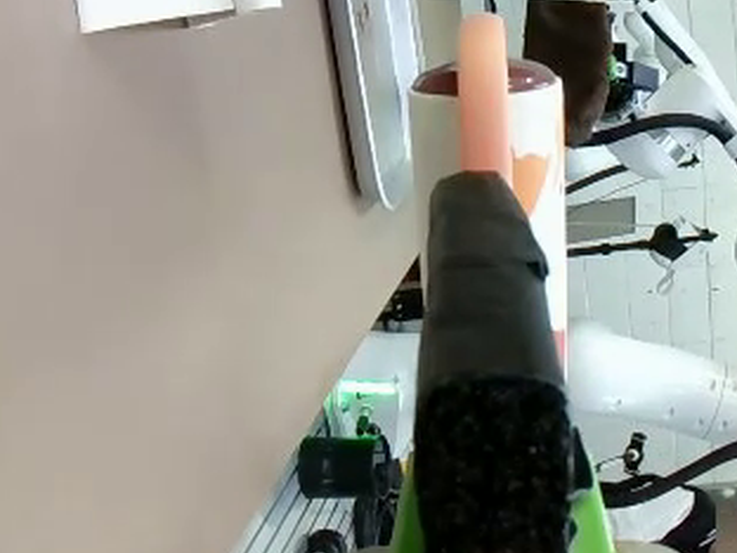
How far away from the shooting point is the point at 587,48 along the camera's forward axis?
2.978 feet

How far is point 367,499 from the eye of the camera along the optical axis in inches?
44.20

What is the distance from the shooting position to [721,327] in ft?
12.865

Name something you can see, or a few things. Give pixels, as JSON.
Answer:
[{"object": "lint roller", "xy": [440, 150]}]

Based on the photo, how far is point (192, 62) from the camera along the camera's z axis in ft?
1.771

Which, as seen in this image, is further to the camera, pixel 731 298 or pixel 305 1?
pixel 731 298

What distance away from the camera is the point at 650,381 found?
41.38 inches

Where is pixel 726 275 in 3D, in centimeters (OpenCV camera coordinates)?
(169.9, 0.9, 384.3)

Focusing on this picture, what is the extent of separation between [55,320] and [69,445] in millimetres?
60

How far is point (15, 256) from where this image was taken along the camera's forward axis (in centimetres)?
36.2

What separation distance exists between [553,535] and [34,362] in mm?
324

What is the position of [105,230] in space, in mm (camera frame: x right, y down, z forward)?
(-138, -23, 435)

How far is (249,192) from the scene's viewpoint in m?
0.617

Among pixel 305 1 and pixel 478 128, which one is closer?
pixel 478 128

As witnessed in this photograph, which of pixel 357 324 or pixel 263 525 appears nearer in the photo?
pixel 357 324

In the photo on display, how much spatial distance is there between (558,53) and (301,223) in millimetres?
393

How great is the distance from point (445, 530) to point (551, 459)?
0.050 ft

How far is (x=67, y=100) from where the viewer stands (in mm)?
405
